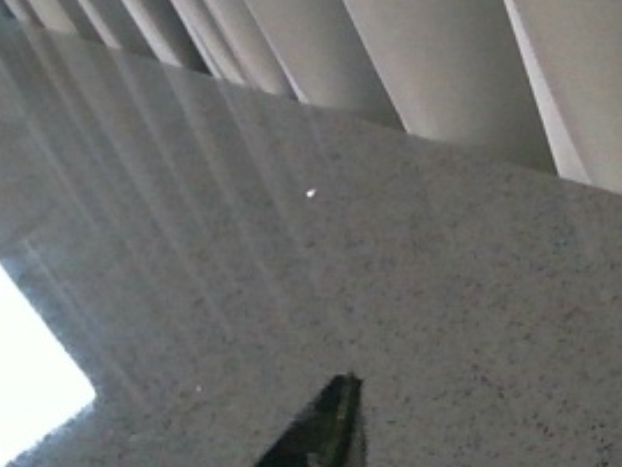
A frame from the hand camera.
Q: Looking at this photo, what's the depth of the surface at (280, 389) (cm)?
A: The depth is 43.4 cm.
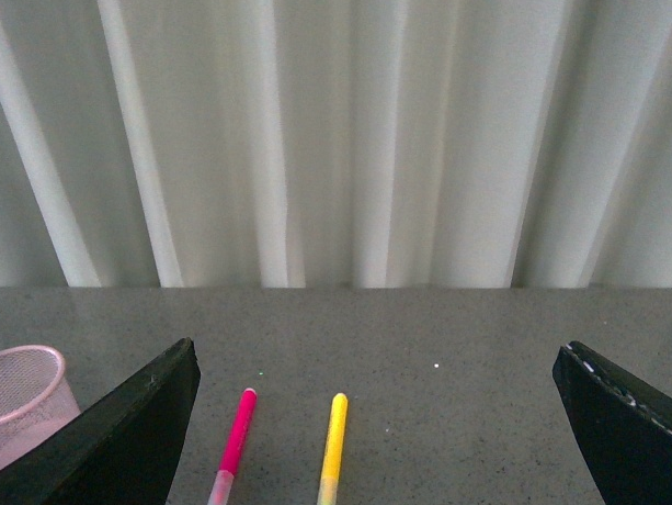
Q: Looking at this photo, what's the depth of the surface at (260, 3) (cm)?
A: The depth is 45.5 cm.
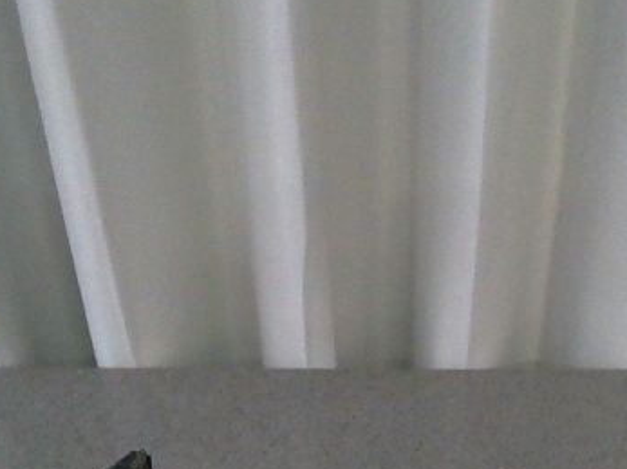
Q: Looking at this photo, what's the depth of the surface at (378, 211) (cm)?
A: The depth is 61.4 cm.
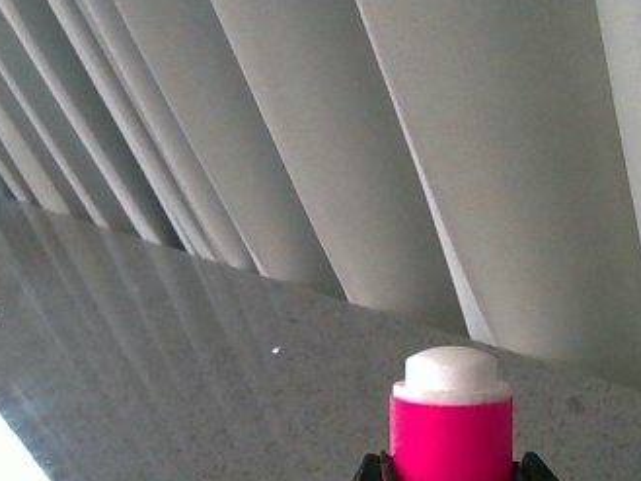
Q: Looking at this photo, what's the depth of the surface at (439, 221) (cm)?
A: The depth is 48.4 cm.
